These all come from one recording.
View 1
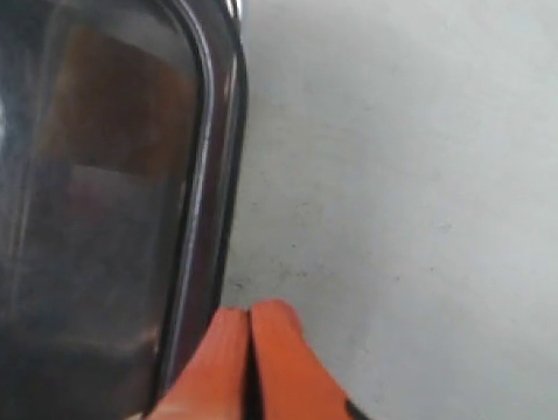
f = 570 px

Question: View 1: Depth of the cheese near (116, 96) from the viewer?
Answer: Roughly 7.4 in.

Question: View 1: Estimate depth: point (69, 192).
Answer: Somewhere near 7.4 in.

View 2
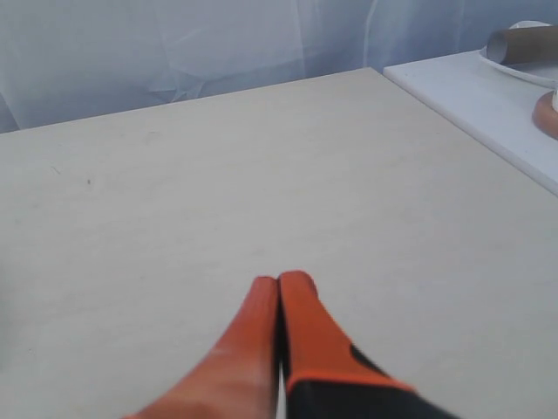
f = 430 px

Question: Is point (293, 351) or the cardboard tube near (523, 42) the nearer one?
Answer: Point (293, 351) is closer.

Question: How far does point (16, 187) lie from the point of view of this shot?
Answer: Roughly 19.2 in from the viewpoint.

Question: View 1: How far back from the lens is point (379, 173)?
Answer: The camera is 7.5 in from point (379, 173).

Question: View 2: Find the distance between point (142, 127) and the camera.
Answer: Roughly 23.0 in.

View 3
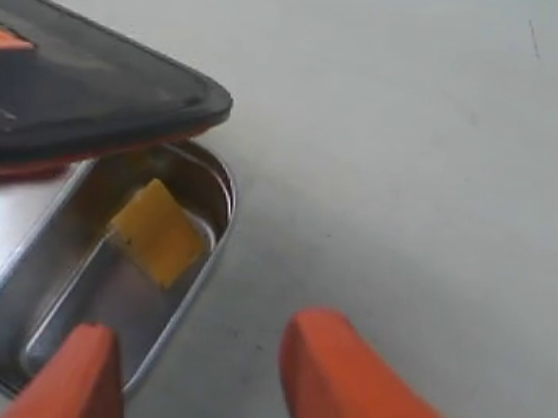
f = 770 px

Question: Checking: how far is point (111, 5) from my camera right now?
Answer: Depth: 19.8 in.

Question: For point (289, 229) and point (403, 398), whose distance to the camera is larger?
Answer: I think point (289, 229).

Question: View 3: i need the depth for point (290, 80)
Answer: Estimated at 18.7 in.

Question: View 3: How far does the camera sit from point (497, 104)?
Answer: Around 18.4 in.

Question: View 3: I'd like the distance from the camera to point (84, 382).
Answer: It's about 3.7 in away.

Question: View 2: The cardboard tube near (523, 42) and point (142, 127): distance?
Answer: About 21.4 in.

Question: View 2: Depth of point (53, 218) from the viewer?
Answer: Roughly 17.1 in from the viewpoint.

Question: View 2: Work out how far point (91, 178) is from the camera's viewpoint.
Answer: Close to 19.3 in.

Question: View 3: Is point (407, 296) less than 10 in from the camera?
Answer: No.

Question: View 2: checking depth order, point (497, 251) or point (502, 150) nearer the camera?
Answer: Point (497, 251) is in front.

